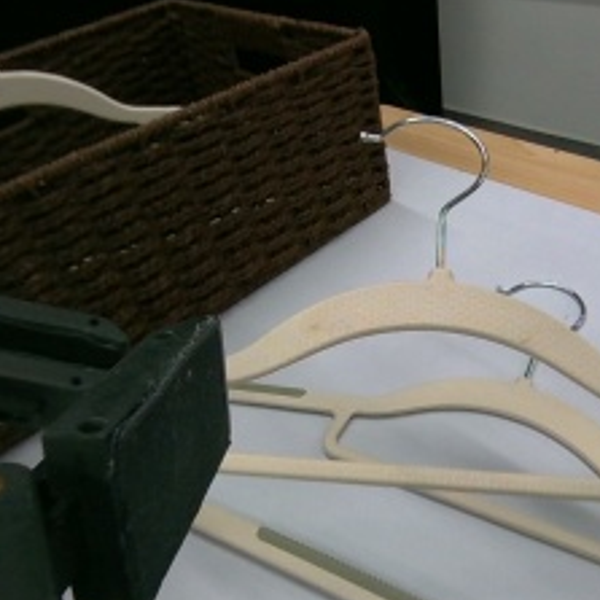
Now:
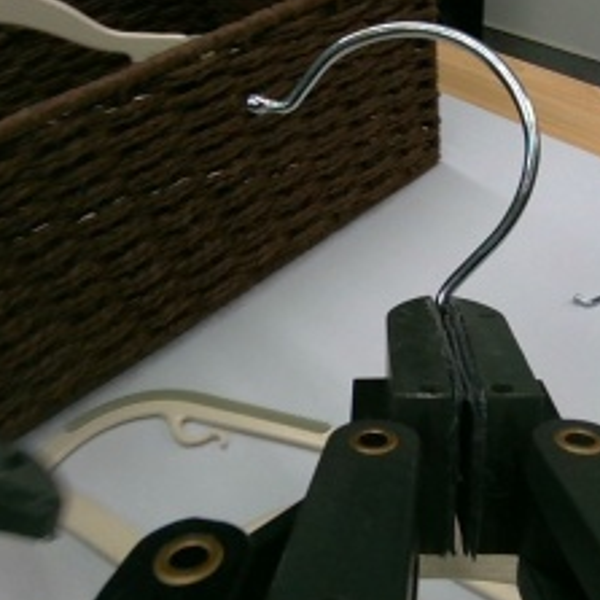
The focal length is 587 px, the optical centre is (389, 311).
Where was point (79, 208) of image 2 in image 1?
[107, 227]
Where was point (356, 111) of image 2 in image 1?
[318, 157]
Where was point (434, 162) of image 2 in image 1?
[386, 200]
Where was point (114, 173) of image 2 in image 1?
[134, 201]
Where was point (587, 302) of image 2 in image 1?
[508, 290]
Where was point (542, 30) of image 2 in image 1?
[495, 110]
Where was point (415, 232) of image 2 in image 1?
[371, 252]
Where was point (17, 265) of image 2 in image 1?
[60, 270]
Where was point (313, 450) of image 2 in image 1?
[292, 410]
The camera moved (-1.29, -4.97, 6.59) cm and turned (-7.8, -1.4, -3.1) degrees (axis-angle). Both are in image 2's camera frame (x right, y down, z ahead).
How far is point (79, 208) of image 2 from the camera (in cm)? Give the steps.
Match in image 1: (107, 227)
Lens distortion: small
Without the rotation = (107, 227) rotated by (7.8, 1.4, 3.1) degrees = (123, 130)
Disparity in y = 130 - 208 = -78 px
Pixels from centre = 130 - 311 = -181 px
Depth = (focal length * move down - pixels from centre * move ahead) / disparity = (587 * (-4.97) - (-181) * 6.59) / (-78) = (-2917.39 - (-1192.79)) / (-78) = -1724.6 / (-78) = 22.1 cm
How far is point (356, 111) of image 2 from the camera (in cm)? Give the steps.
Match in image 1: (318, 157)
Lens distortion: small
Without the rotation = (318, 157) rotated by (7.8, 1.4, 3.1) degrees = (341, 65)
Disparity in y = 65 - 111 = -46 px
Pixels from centre = 65 - 311 = -246 px
Depth = (focal length * move down - pixels from centre * move ahead) / disparity = (587 * (-4.97) - (-246) * 6.59) / (-46) = (-2917.39 - (-1621.14)) / (-46) = -1296.25 / (-46) = 28.2 cm
